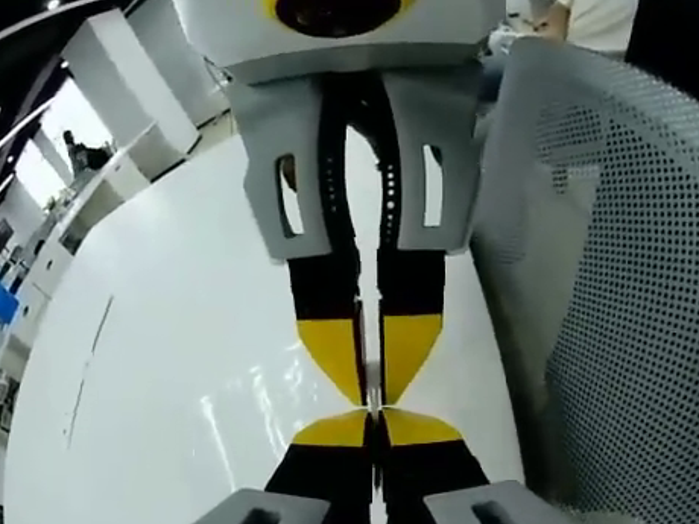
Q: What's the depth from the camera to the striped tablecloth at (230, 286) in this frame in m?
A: Not in frame.
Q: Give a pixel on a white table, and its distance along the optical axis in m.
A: (163, 398), 0.28 m
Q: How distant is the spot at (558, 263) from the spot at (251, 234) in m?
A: 0.34
